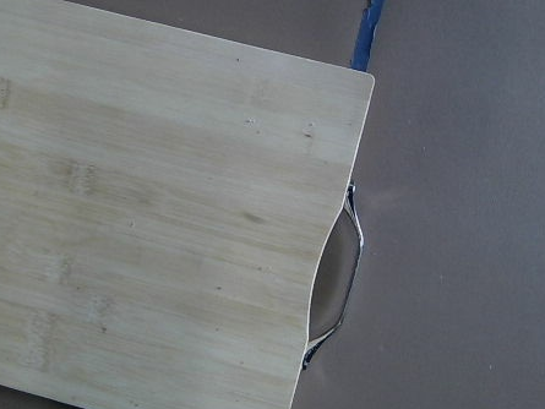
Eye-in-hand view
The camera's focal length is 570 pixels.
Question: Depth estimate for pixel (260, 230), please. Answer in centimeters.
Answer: about 34.5 cm

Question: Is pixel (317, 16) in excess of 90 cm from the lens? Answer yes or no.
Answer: no

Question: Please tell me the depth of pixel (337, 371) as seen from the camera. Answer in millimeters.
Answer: about 360 mm

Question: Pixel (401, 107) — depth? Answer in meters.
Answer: about 0.349 m

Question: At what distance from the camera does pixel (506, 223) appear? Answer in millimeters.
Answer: about 353 mm

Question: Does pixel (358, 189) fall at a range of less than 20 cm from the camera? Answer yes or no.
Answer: no

